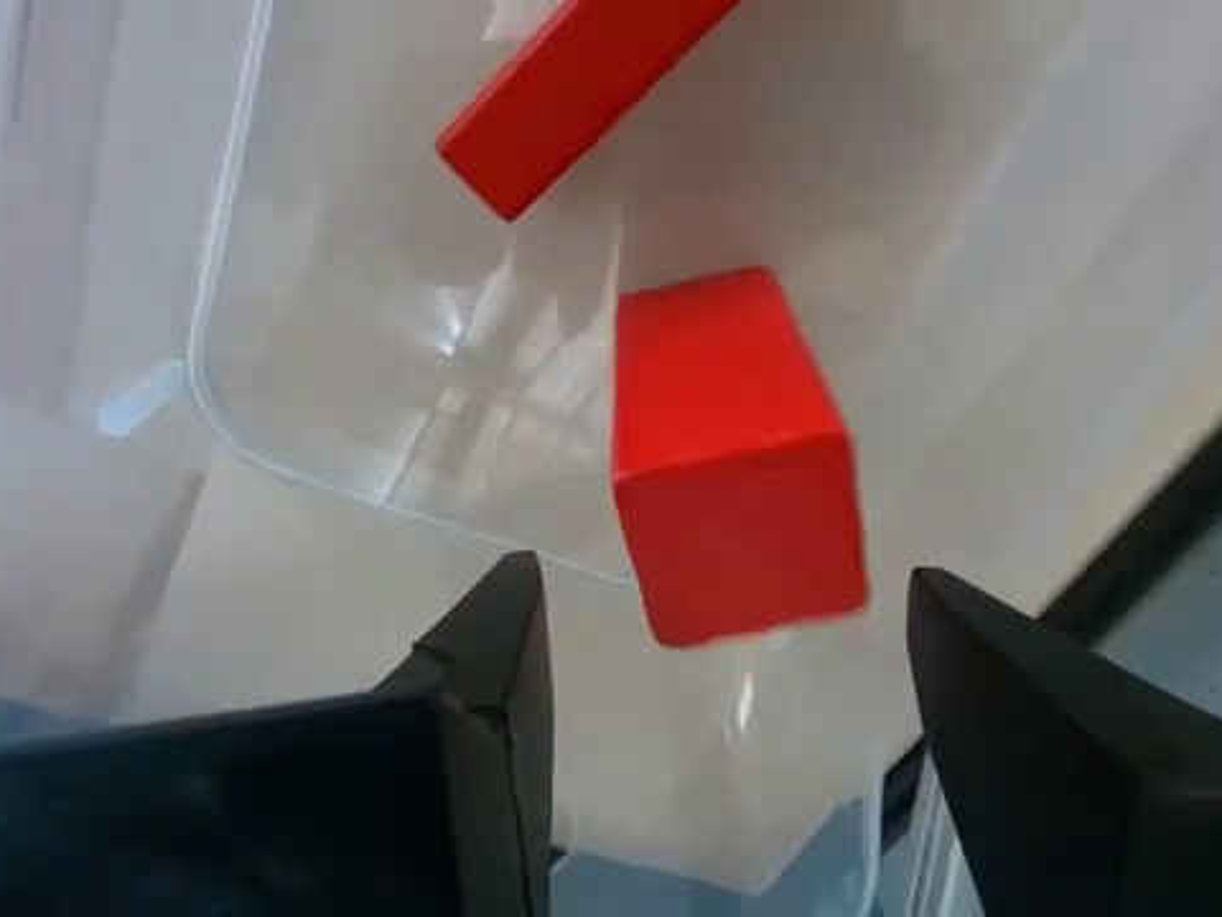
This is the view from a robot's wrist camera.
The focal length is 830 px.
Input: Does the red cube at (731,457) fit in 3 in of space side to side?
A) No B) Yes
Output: B
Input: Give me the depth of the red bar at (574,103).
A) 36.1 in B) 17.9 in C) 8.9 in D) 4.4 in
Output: D
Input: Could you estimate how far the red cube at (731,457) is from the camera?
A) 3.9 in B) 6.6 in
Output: A
